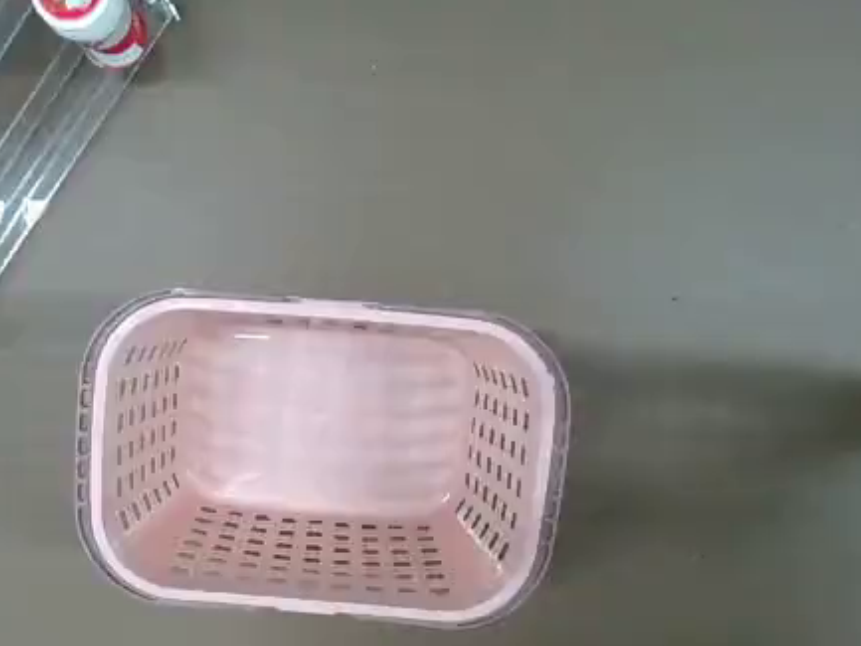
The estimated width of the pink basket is 20 cm.
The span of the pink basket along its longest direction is 30 cm.
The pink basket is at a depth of 65 cm.
